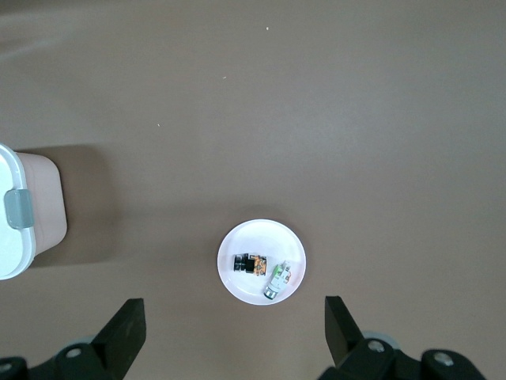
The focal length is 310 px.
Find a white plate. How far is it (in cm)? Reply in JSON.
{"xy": [236, 279], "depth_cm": 65.6}
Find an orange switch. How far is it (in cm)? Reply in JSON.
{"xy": [250, 264], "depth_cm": 63.2}
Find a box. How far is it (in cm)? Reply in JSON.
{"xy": [24, 214], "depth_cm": 50.7}
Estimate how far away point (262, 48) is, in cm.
61.6
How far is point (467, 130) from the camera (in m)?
0.617
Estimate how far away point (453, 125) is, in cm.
61.8
